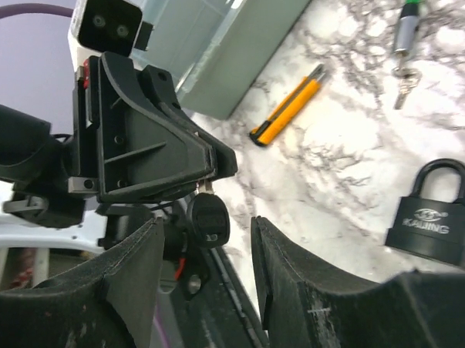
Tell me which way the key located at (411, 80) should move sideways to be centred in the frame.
left

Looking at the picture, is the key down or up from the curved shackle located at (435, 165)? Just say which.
up

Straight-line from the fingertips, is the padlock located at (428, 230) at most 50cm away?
yes

